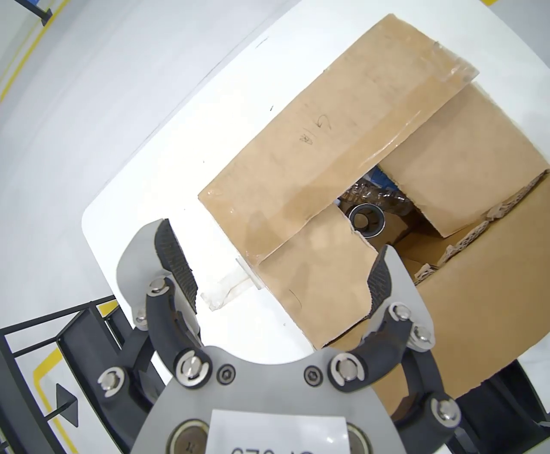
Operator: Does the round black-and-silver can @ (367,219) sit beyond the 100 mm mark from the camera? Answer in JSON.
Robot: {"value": true}
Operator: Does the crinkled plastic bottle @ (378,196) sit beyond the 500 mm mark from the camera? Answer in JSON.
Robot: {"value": false}
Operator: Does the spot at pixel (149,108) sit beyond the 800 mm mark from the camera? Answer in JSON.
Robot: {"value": true}
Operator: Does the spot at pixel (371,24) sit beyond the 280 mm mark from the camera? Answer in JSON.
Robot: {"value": true}
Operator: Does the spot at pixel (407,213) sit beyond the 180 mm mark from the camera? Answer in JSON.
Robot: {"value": true}
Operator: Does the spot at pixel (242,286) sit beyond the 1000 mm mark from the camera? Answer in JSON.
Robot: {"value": false}
